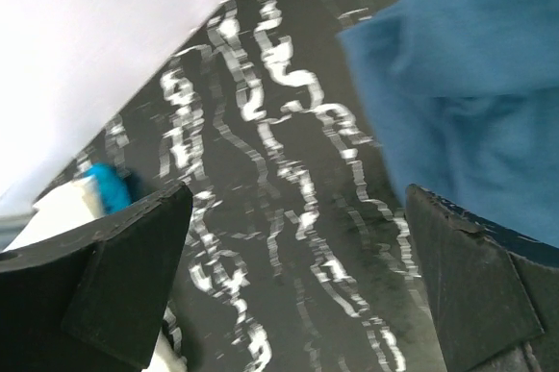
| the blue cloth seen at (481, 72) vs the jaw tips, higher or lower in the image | higher |
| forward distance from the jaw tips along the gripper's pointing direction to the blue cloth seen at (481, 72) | 4 centimetres |
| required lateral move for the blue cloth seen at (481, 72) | right |
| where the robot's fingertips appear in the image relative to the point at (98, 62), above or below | below |
